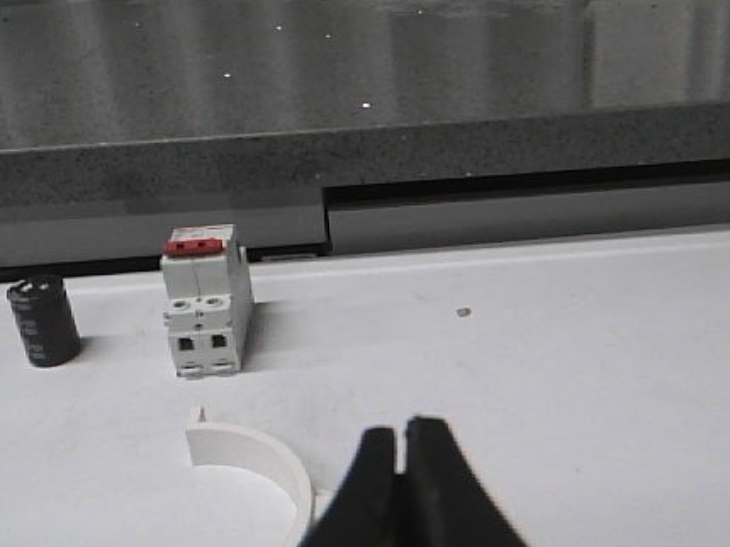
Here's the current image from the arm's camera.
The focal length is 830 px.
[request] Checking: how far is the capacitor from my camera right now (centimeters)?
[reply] 47.2 cm
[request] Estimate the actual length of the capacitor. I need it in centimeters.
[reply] 5.2 cm
